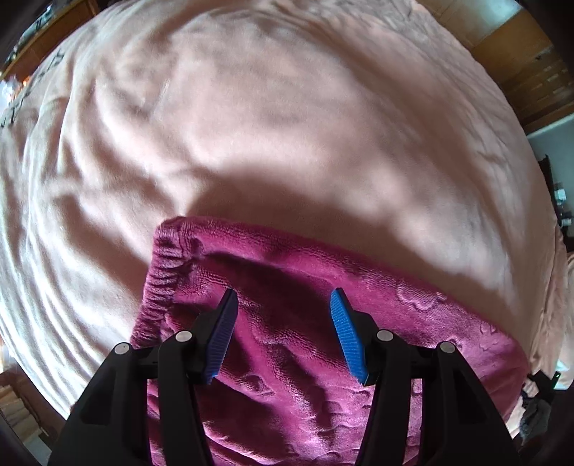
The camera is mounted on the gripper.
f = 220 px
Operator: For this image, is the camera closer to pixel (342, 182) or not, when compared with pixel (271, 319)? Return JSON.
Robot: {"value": false}
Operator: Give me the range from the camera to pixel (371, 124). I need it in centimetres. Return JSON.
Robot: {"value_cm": 15.7}
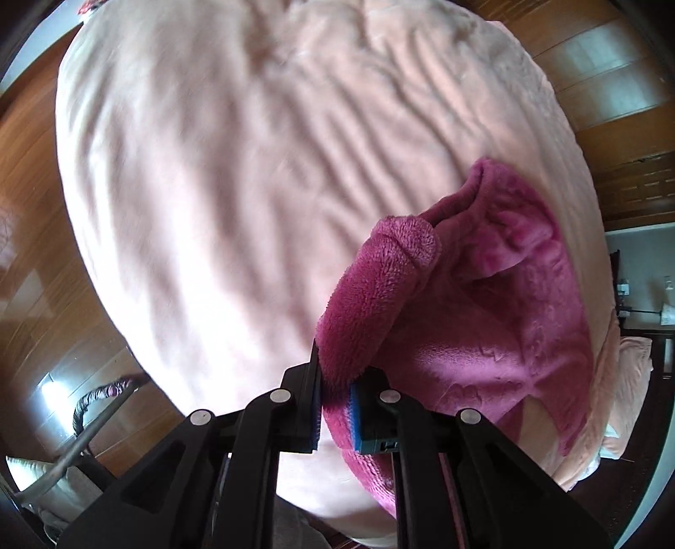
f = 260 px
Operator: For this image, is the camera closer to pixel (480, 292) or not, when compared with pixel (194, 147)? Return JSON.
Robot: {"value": false}
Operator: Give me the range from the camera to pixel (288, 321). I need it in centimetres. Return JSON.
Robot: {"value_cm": 24.4}
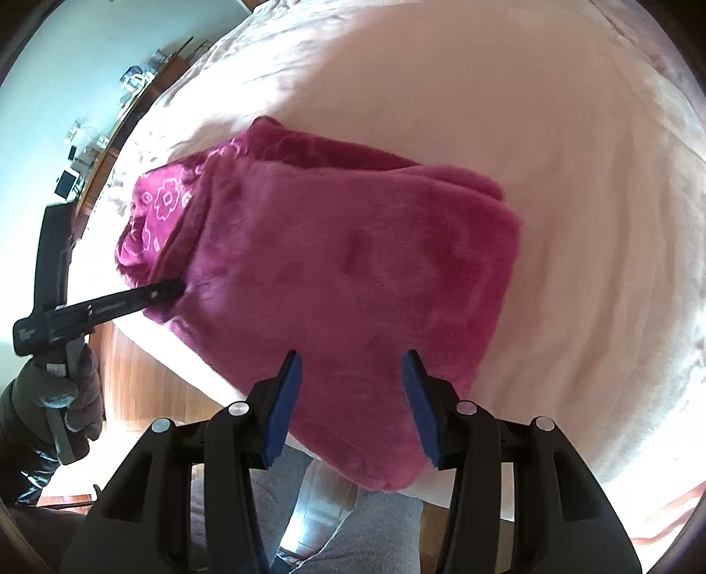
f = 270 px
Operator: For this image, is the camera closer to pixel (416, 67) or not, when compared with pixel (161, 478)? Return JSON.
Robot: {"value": false}
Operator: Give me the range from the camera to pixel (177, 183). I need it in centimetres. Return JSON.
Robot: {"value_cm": 32.0}
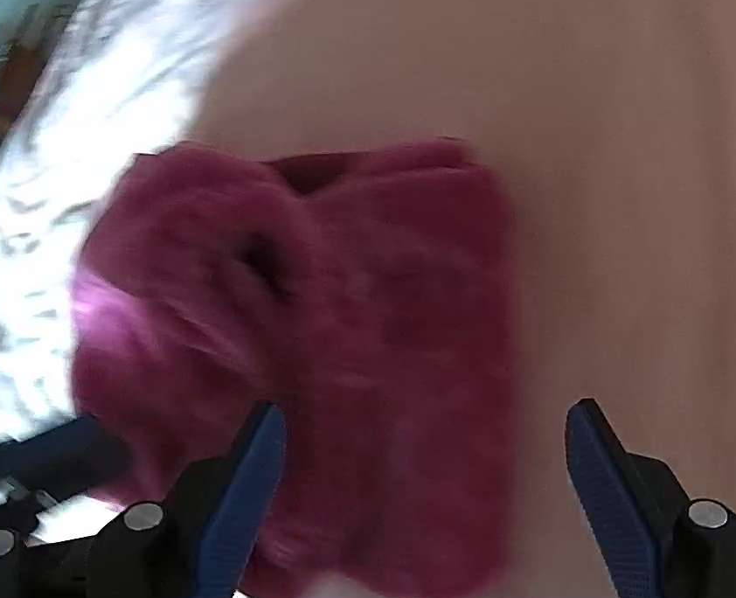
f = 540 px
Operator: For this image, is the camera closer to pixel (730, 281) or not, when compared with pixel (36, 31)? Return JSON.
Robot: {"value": true}
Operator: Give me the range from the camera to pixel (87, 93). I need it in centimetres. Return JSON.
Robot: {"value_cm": 72.5}
